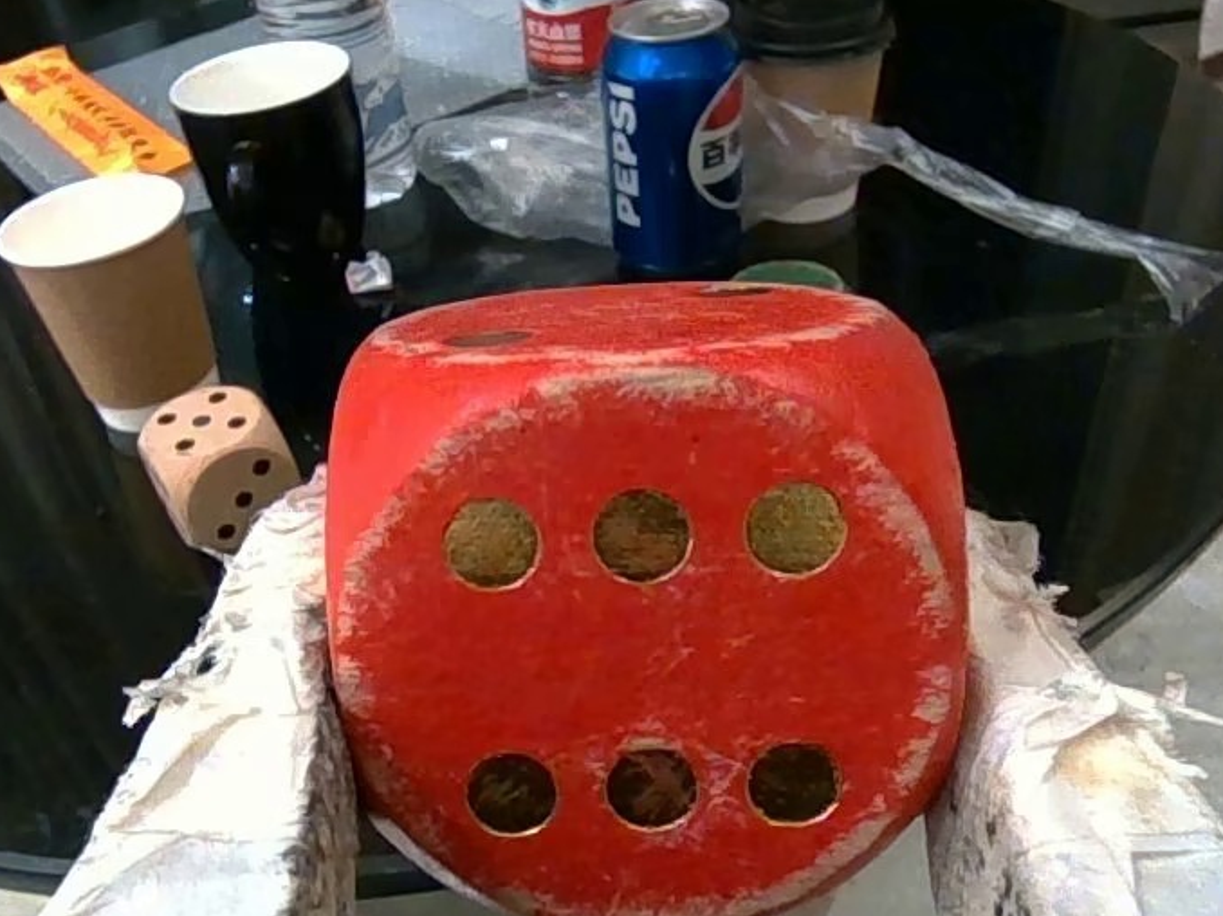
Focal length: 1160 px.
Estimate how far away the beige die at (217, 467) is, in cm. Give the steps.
Real size ≈ 5.2 cm
Endpoints: (161, 496), (282, 436)
Size in the image = √((282 - 161)² + (496 - 436)²) = 135 px
Depth = focal length × real size / size in the image = 1160 × 5.2 / 135 = 44.7 cm
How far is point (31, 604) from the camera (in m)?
0.465
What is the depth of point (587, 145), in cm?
61.4
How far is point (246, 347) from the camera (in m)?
0.592
